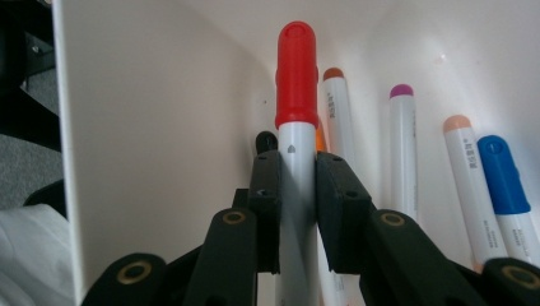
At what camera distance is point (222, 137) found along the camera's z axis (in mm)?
156

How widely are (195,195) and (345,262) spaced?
0.065 meters

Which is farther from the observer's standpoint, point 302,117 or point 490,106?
point 490,106

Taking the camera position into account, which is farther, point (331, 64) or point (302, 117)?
point (331, 64)

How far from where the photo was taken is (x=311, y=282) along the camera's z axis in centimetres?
8.7

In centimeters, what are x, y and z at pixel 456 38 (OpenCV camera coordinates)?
(11.9, -7.3, 17.6)

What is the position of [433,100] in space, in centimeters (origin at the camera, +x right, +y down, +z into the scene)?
(10.8, -3.5, 18.2)

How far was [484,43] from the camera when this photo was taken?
0.164 m

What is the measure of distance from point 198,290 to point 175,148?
0.067 meters

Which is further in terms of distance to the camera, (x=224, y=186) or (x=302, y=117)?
(x=224, y=186)

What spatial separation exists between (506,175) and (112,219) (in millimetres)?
195

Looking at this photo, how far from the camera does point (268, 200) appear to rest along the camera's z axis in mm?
74

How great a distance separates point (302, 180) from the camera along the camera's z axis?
0.094m

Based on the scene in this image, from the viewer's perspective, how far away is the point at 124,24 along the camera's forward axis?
0.090 meters

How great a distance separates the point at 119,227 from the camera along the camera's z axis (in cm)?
7.0

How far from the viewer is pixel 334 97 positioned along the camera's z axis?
19.4cm

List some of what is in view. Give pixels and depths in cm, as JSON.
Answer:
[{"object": "white bin", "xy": [145, 128], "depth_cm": 9.1}, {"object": "blue-capped marker", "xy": [502, 177], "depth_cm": 15.7}, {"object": "brown-tipped marker", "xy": [338, 115], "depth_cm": 19.2}, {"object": "red-capped marker", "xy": [296, 128], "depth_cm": 10.3}, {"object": "peach-tipped marker", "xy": [468, 172], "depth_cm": 16.1}, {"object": "purple-tipped marker", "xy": [403, 147], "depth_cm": 17.0}]

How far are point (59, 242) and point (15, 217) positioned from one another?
68mm
